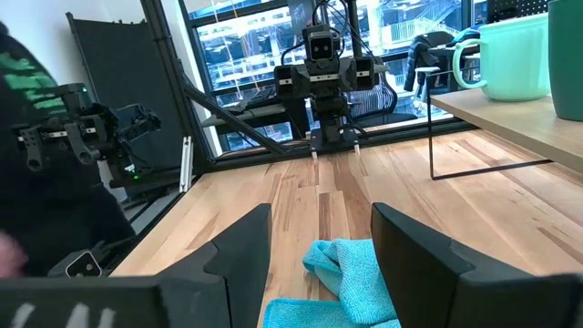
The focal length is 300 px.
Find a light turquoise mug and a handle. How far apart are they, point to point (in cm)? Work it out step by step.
Light turquoise mug: at (513, 41), depth ≈ 32.2 cm
Handle: at (475, 41), depth ≈ 35.2 cm
Offset in the image plane ≈ 2.7 cm
Depth offset = 35.2 - 32.2 = 3.0 cm
Distance = √(offset in the image plane² + depth offset²) = √(2.7² + 3.0²) = 4.0 cm
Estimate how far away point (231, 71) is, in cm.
348.6
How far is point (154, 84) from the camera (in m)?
3.176
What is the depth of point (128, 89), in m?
2.954
